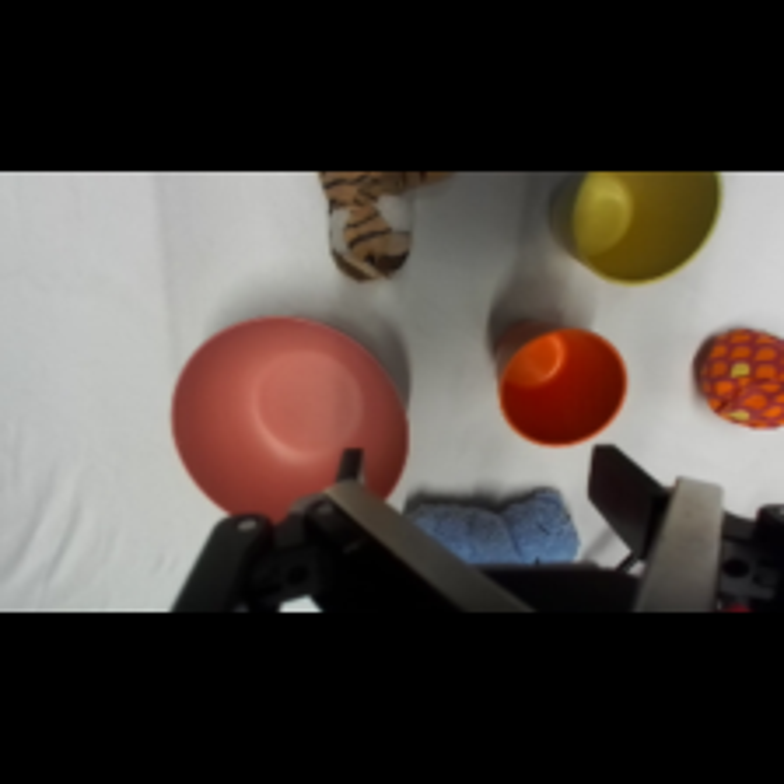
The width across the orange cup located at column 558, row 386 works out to 9 cm.
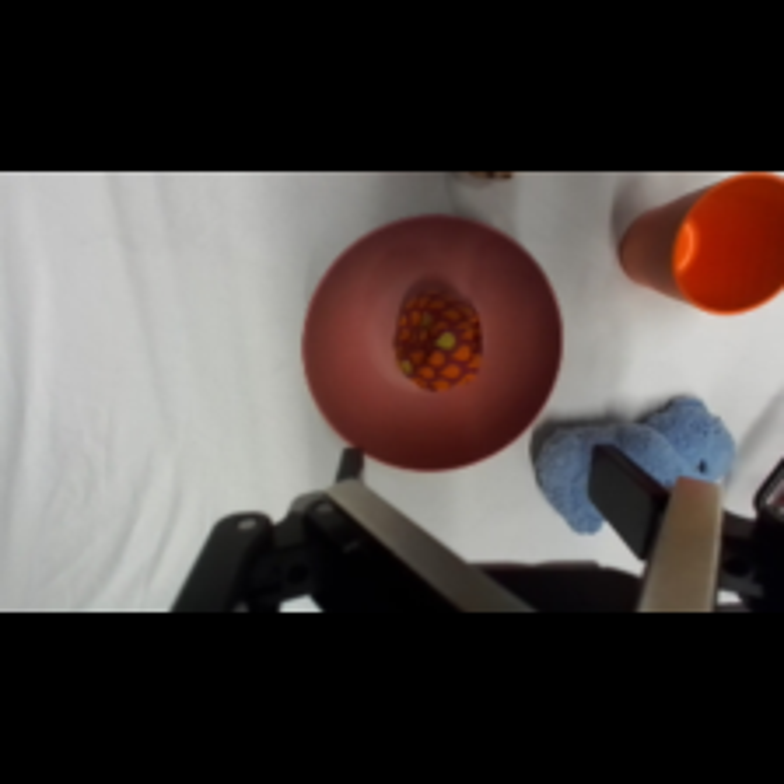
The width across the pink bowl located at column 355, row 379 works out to 17 cm.
